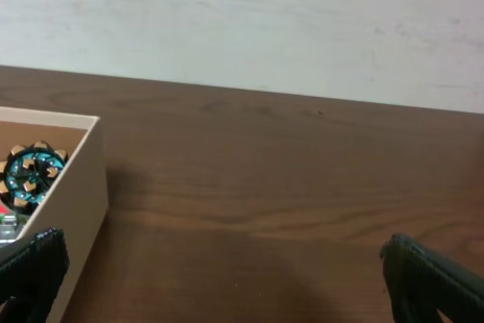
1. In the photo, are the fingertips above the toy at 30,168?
No.
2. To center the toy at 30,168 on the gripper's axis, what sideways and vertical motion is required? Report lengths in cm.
Left: 12.8 cm; down: 4.3 cm.
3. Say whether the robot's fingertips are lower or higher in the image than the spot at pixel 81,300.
Higher.
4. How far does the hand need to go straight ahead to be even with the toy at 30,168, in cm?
12.2 cm.
